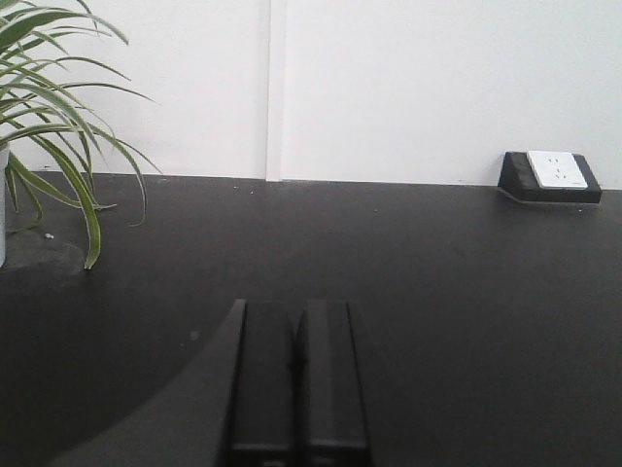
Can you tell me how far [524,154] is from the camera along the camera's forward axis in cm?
88.2

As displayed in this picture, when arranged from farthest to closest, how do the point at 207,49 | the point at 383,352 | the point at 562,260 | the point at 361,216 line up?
the point at 207,49
the point at 361,216
the point at 562,260
the point at 383,352

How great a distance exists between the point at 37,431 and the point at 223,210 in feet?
1.40

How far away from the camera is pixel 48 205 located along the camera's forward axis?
69.1 centimetres

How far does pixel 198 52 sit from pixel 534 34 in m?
0.57

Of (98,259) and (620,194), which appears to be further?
(620,194)

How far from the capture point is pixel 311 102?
0.84 metres

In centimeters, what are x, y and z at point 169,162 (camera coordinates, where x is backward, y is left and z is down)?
(-85.0, 23.1, -8.7)

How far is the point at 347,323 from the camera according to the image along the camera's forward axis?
0.10 metres

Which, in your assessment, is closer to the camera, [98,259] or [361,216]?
[98,259]

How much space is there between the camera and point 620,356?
1.367ft

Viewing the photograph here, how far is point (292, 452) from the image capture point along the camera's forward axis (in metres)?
0.07

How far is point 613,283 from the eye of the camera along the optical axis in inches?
21.54

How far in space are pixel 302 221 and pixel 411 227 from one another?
0.16 meters

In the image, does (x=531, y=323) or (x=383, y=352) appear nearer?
(x=383, y=352)

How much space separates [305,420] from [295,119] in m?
0.79

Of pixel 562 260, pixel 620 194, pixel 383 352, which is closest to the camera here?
pixel 383 352

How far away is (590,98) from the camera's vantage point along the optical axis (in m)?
0.87

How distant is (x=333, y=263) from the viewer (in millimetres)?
565

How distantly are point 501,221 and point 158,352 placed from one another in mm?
543

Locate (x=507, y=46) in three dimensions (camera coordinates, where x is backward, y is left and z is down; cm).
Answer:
(-82.7, -35.5, -28.4)

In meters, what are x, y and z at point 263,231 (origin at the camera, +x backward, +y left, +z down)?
(-0.648, 0.049, 0.026)

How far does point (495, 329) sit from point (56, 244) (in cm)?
49.2
